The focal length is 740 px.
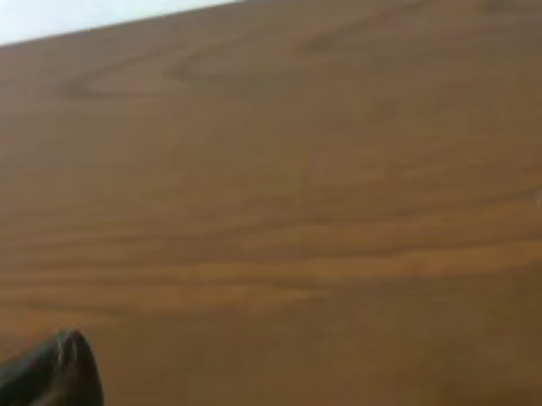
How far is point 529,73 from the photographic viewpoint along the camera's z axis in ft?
1.363

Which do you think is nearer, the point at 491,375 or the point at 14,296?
the point at 491,375

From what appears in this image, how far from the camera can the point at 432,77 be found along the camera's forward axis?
1.454 ft

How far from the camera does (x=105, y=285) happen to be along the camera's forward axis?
0.395 metres

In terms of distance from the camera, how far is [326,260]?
1.168ft

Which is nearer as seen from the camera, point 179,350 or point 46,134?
point 179,350

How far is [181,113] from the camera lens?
50.2 centimetres

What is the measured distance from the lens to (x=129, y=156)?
479mm

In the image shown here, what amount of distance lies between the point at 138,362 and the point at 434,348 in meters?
0.131

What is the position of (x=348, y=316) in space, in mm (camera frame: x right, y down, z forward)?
(35, 49, 325)

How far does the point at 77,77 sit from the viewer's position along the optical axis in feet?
1.925

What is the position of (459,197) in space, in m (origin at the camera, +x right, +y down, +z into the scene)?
(0.094, -0.002, 0.357)

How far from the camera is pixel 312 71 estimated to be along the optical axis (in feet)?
1.622

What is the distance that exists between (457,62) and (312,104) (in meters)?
0.095

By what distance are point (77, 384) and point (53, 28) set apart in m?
0.647

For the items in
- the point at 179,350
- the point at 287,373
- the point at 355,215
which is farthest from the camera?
the point at 355,215

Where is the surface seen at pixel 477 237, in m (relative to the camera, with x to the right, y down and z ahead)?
(0.095, 0.017, 0.332)

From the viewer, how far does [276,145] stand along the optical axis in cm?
44.2

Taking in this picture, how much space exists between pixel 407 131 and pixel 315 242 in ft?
0.300

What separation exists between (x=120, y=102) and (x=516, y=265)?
321 millimetres

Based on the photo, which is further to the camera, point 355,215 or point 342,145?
point 342,145

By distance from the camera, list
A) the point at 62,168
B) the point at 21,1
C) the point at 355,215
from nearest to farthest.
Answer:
the point at 355,215, the point at 62,168, the point at 21,1

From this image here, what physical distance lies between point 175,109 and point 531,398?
31.9 centimetres
